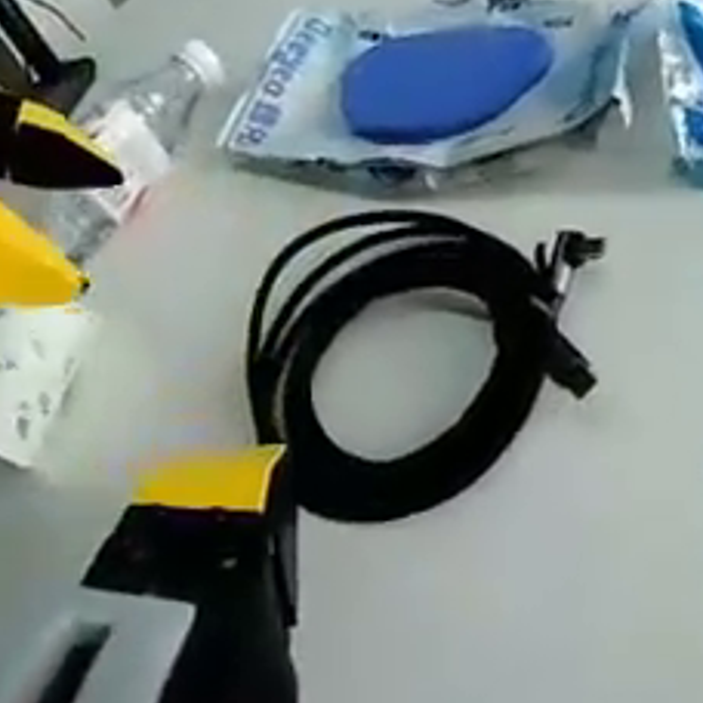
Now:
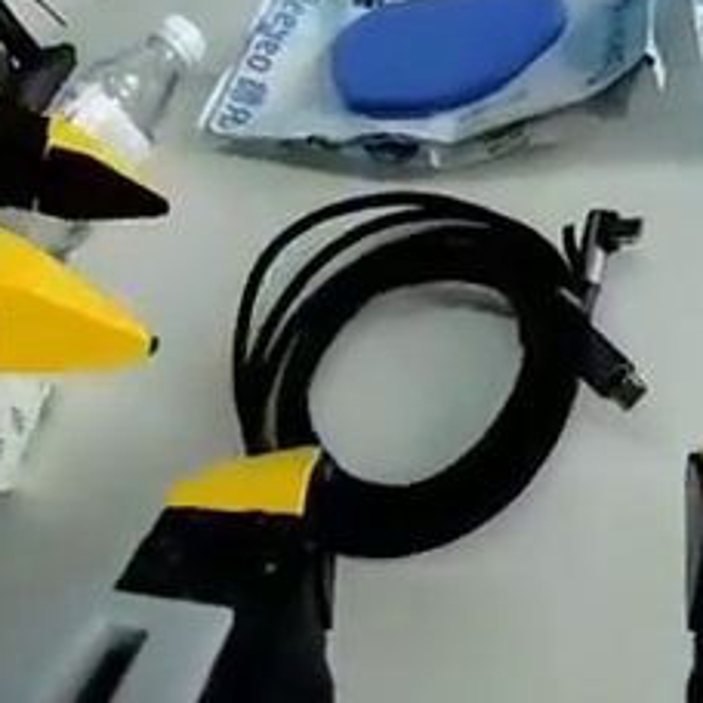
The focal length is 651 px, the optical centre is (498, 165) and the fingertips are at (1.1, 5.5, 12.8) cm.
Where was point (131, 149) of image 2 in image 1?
[152, 161]
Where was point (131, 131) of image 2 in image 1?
[153, 145]
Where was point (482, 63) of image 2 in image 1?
[475, 97]
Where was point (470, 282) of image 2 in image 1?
[454, 288]
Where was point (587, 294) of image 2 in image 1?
[554, 302]
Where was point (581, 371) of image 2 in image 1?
[546, 366]
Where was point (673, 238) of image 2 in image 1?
[637, 257]
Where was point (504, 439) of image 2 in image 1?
[477, 422]
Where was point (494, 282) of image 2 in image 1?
[475, 289]
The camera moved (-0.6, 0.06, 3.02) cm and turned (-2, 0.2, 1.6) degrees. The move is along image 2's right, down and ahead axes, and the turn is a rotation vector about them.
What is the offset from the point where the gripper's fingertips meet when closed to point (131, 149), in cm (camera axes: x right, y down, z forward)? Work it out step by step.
Same point in image 1: (152, 161)
Lens distortion: too large to triangulate
Depth ≈ 29.4 cm
Right of the camera ≈ -18.7 cm
Down from the camera ≈ -0.8 cm
From the fingertips = (right, down, depth) - fingertips = (-18.7, -0.8, 29.4) - (1.1, 5.5, 12.8) = (-19.8, -6.3, 16.6) cm
If I closed now, would that point be between the fingertips? no
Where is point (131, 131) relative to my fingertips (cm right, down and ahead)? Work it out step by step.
Same point in image 1: (153, 145)
Lens distortion: too large to triangulate
Depth ≈ 29.2 cm
Right of the camera ≈ -18.6 cm
Down from the camera ≈ -1.7 cm
From the fingertips = (right, down, depth) - fingertips = (-18.6, -1.7, 29.2) - (1.1, 5.5, 12.8) = (-19.7, -7.2, 16.4) cm
If I closed now, would that point be between the fingertips? no
